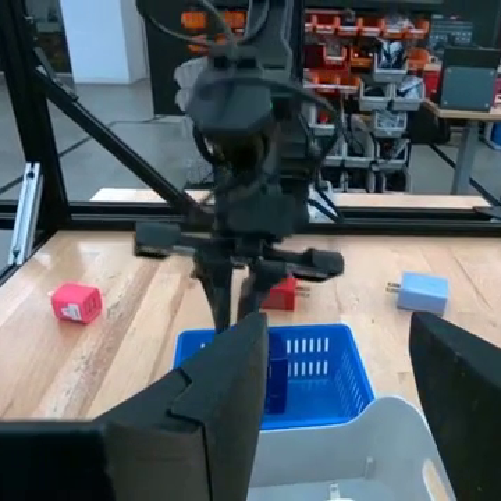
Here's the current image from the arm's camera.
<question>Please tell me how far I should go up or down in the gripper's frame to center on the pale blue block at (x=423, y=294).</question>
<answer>167 mm down</answer>
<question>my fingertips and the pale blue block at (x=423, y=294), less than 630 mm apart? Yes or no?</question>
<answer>yes</answer>
